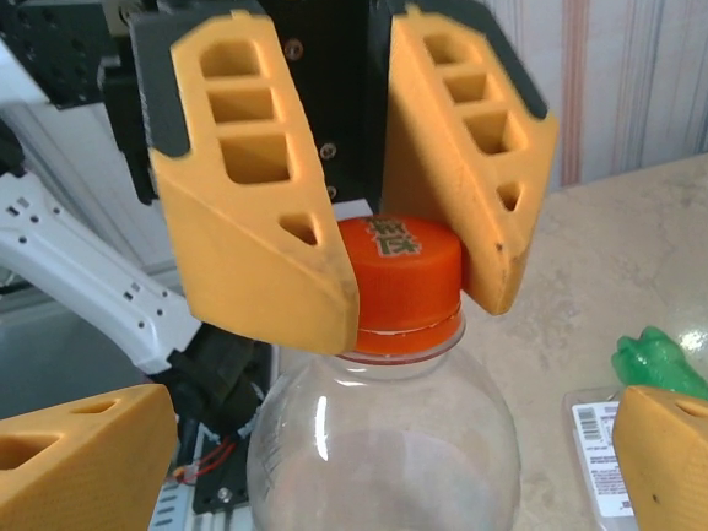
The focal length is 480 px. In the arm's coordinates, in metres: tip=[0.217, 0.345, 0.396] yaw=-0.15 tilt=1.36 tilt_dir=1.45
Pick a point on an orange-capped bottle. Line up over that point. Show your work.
Orange-capped bottle: pixel (388, 435)
Going straight down, the gripper lands at: (393, 407)
Gap right in the image: about -0.001 m
Gap up in the image: about -0.005 m
Image right, in the arm's axes = (cos(yaw), sin(yaw)) = (cos(-0.15), sin(-0.15)) = (0.989, -0.149)
Image up, in the arm's axes = (-sin(yaw), cos(yaw)) = (0.149, 0.989)
Move = gap right * image right + gap up * image up = -0.001 * (0.989, -0.149) + (-0.005) * (0.149, 0.989) = (-0.002, -0.005) m
Target = tip + move = (0.217, 0.345) + (-0.002, -0.005) = (0.215, 0.340) m
Length of the move = sqrt((-0.002)^2 + (-0.005)^2) = 0.005 m
Lined up before the move (within 0.02 m)? 0.005 < 0.02, so yes
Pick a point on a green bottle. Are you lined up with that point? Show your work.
Green bottle: pixel (650, 359)
Going straight down, the gripper lands at: (393, 407)
Gap right in the image: about 0.184 m
Gap up in the image: about 0.218 m
Image right, in the arm's axes = (cos(yaw), sin(yaw)) = (cos(-0.15), sin(-0.15)) = (0.989, -0.149)
Image up, in the arm's axes = (-sin(yaw), cos(yaw)) = (0.149, 0.989)
Move = gap right * image right + gap up * image up = 0.184 * (0.989, -0.149) + 0.218 * (0.149, 0.989) = (0.214, 0.188) m
Target = tip + move = (0.217, 0.345) + (0.214, 0.188) = (0.431, 0.533) m
Length of the move = sqrt(0.214^2 + 0.188^2) = 0.285 m
Lined up (within 0.02 m)? 0.285 >= 0.02, so no
